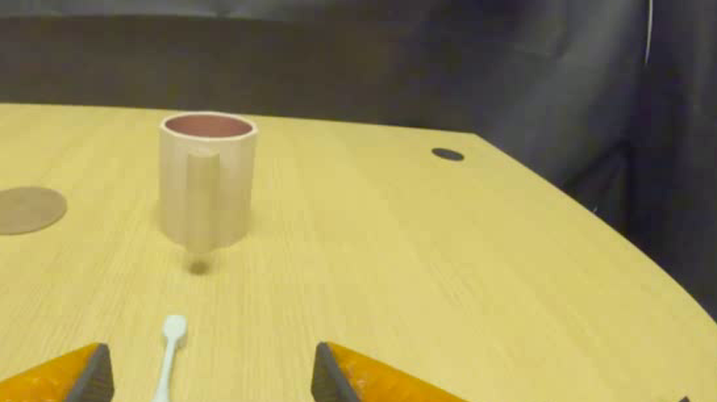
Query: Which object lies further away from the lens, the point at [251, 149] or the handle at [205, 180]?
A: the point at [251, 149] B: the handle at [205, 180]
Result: A
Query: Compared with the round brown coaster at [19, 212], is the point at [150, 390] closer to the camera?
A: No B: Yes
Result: B
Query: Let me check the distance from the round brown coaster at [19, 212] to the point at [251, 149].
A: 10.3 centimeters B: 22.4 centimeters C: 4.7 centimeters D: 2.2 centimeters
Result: B
